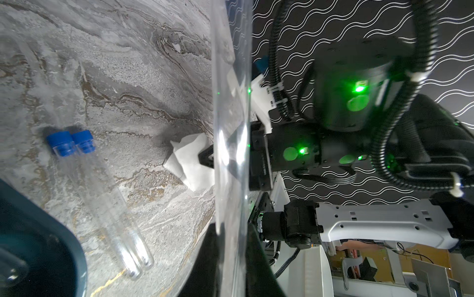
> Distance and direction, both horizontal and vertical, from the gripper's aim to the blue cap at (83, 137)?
left 5.9 in, up 0.6 in
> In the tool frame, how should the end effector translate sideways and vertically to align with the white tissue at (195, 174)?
left 2.4 in, down 3.1 in
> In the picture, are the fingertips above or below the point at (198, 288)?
above
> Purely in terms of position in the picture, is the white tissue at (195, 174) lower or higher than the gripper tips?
higher
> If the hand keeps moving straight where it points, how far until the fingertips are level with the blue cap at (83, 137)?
approximately 3.4 in
